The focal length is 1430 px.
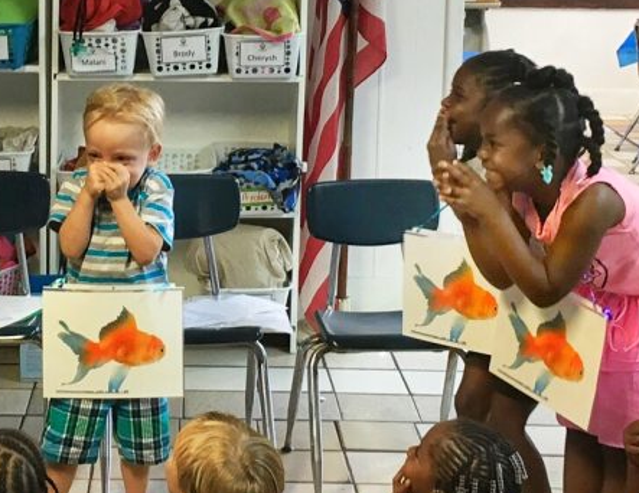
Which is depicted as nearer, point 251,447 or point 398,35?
point 251,447

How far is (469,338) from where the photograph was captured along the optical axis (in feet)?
10.4

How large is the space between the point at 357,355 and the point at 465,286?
5.70 ft

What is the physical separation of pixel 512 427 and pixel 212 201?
113cm

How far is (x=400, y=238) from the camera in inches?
157

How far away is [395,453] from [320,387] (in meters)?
0.58

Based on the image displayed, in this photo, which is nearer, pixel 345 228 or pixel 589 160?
pixel 589 160

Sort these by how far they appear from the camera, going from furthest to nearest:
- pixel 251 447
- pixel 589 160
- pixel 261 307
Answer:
pixel 261 307
pixel 589 160
pixel 251 447

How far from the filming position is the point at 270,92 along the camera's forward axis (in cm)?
504

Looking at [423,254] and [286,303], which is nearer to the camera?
[423,254]

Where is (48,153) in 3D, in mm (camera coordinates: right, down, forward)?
(-903, -310, 4715)

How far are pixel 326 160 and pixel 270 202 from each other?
34 centimetres

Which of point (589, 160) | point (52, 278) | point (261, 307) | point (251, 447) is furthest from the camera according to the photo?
point (52, 278)

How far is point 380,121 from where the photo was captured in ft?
16.6

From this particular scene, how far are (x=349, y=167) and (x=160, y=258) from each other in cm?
186

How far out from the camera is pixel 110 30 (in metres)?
4.54

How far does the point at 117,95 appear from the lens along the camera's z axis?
3021 millimetres

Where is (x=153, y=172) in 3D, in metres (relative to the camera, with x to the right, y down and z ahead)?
(-0.36, -0.16, 3.12)

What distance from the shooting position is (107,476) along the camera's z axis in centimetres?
352

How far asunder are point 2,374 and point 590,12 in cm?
605

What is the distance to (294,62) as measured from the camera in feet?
15.2

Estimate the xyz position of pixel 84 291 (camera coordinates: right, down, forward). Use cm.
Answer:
(-51, 10, 307)

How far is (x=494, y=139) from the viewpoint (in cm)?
276
